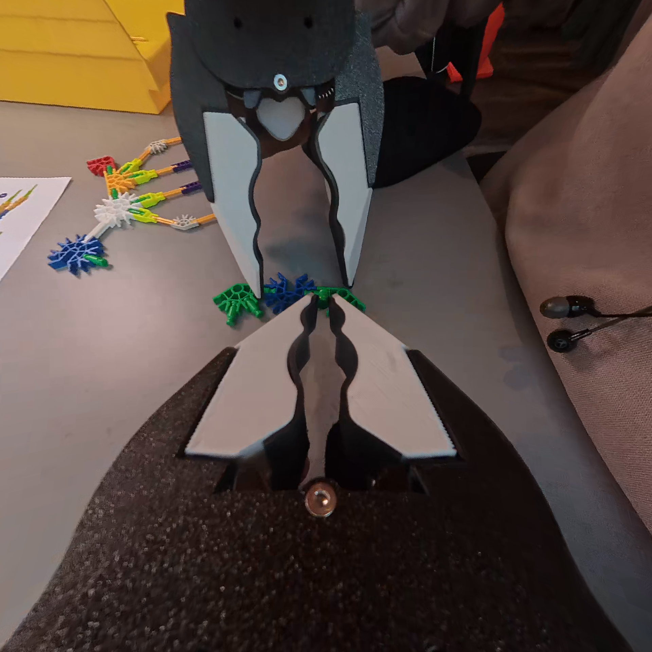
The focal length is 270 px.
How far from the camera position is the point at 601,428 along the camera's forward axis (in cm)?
14.0

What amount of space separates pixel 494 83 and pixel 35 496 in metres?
2.50

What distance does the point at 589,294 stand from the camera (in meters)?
0.15

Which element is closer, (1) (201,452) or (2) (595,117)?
(1) (201,452)

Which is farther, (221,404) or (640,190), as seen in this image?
(640,190)

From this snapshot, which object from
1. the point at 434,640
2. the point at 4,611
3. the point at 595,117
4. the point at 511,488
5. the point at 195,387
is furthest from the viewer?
the point at 595,117

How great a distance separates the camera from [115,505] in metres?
0.05

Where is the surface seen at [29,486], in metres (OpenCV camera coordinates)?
(-0.159, 0.086, 0.146)

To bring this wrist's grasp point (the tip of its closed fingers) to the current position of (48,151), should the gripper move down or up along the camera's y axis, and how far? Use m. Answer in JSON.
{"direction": "up", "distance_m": 0.166}

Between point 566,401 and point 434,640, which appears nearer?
point 434,640

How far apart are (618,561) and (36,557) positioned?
27.9cm

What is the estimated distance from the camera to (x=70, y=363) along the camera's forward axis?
0.18m

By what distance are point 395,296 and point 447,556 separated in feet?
0.56

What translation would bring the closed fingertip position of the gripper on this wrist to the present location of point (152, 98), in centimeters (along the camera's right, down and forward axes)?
(-18.9, -23.4, 14.7)

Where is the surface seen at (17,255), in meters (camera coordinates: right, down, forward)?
(-0.248, -0.056, 0.220)

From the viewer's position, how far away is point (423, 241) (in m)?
0.23

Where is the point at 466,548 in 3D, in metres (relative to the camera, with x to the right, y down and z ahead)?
(0.024, 0.037, 0.046)

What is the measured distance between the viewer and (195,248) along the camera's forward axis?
22.3cm

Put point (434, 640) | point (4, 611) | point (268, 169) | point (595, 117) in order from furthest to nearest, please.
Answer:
point (268, 169), point (595, 117), point (4, 611), point (434, 640)

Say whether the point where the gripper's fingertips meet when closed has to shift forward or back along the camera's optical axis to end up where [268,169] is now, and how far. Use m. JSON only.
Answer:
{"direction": "forward", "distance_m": 0.117}

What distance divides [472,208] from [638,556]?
0.24m

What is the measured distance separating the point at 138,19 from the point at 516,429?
0.66 m

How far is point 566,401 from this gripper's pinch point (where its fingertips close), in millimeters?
157

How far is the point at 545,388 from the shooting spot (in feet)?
0.55

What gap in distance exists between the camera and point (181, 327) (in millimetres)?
190

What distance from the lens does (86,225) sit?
0.772 feet

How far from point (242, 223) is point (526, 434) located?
20.3cm
